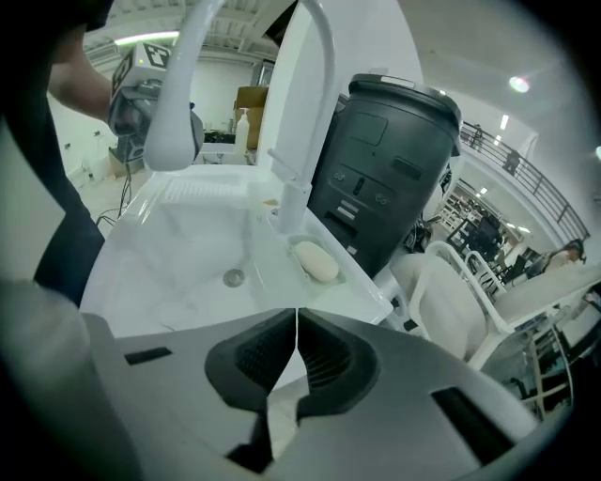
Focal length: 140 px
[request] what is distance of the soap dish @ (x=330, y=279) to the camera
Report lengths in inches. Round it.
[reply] 9
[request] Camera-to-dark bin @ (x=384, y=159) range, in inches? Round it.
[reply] 19
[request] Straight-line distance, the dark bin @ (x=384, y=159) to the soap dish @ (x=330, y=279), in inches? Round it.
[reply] 22
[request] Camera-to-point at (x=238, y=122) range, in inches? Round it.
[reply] 26
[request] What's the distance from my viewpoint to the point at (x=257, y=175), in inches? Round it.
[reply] 21
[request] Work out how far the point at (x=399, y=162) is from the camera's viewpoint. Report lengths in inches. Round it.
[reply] 18
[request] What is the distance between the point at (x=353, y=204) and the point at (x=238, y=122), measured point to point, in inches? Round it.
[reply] 32
